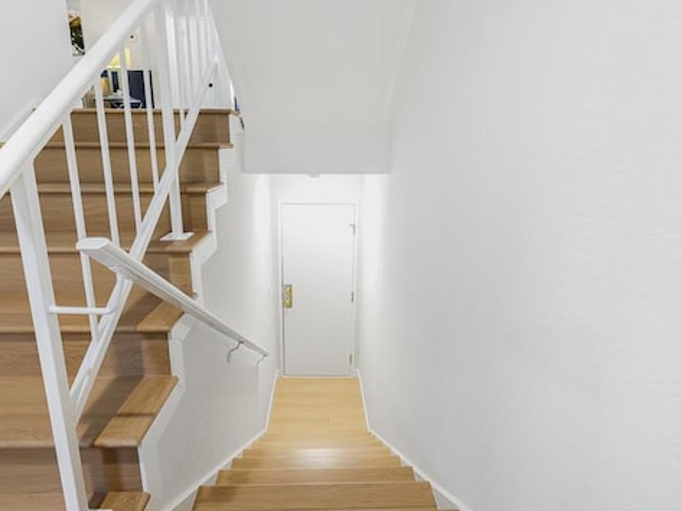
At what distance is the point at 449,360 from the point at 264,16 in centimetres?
169

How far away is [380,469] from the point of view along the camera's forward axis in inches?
86.0

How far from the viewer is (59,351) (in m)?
0.89

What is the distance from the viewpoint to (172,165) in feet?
5.22

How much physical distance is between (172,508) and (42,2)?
2665 millimetres

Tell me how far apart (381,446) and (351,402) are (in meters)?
1.40

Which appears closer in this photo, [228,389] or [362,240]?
[228,389]

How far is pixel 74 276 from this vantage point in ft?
5.14

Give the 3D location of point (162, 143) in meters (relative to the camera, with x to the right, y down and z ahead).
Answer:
(-0.86, -0.54, 2.01)

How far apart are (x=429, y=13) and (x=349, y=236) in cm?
308

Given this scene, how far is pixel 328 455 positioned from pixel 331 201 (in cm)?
258

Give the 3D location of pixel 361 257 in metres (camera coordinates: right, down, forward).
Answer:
(0.21, 0.02, 4.48)

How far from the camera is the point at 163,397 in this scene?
1.30m

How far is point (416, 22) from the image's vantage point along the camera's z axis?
1.88 meters

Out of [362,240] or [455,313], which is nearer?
[455,313]

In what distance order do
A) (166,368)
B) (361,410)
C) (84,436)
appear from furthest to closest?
1. (361,410)
2. (166,368)
3. (84,436)

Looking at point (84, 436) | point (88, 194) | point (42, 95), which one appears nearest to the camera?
point (84, 436)

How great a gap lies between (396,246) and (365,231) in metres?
1.56

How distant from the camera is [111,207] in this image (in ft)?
4.12

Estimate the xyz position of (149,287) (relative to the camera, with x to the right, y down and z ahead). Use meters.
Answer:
(-0.54, 0.09, 1.19)

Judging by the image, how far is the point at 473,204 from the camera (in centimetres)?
127

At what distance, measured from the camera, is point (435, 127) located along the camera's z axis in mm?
1671
